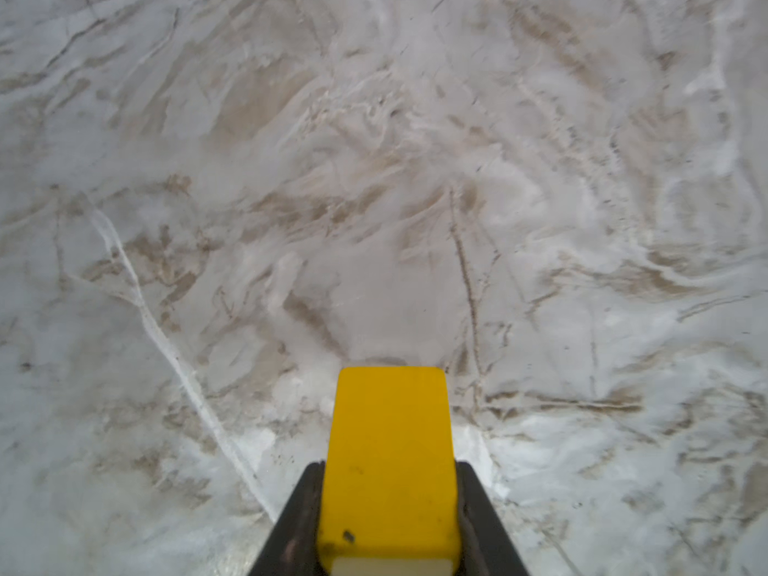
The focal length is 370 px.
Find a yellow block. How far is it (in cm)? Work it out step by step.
Location: (387, 503)
Opposite edges: (325, 469), (455, 469)
Size in pixels = 455 - 325 = 130 px
True size ~ 3.0 cm
Depth = focal length * true size / size in pixels = 370 * 3.0 / 130 = 8.5 cm
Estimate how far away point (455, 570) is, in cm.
7.7
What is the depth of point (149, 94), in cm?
19.6
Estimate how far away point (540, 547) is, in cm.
17.5
